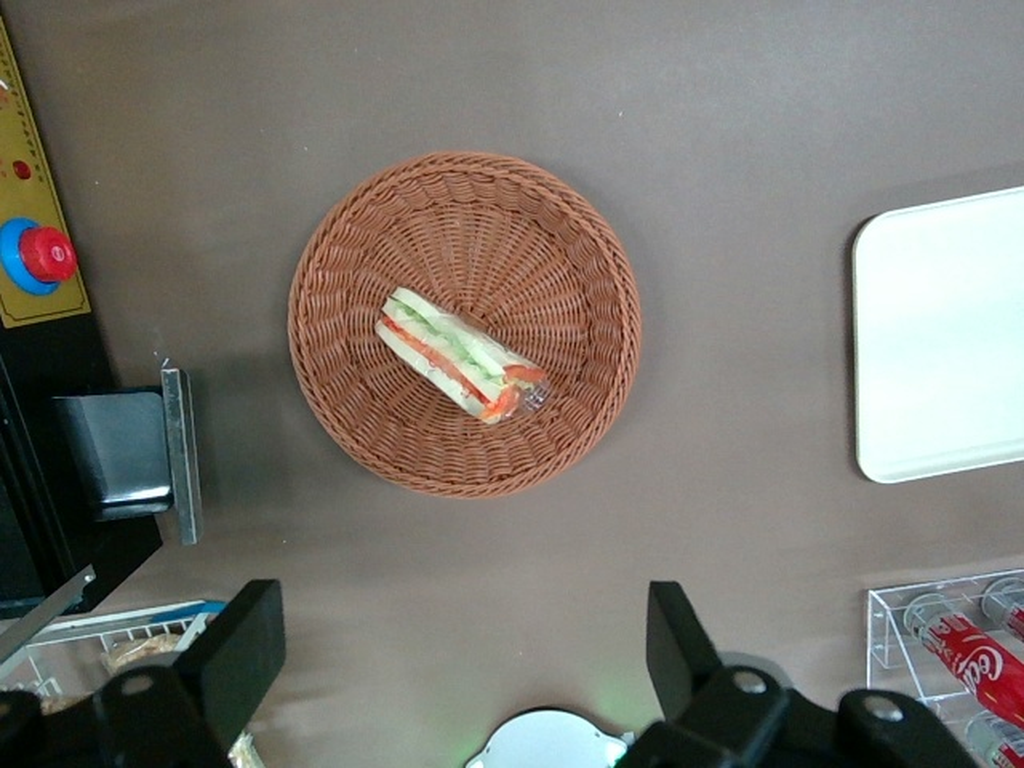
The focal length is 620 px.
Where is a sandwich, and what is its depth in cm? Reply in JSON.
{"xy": [460, 357], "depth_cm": 47.5}
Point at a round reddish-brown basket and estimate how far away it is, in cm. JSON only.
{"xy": [336, 240], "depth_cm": 49.7}
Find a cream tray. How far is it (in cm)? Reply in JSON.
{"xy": [944, 336], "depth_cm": 57.9}
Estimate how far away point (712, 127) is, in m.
0.524
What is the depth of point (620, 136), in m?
0.524
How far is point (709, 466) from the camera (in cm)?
61.7
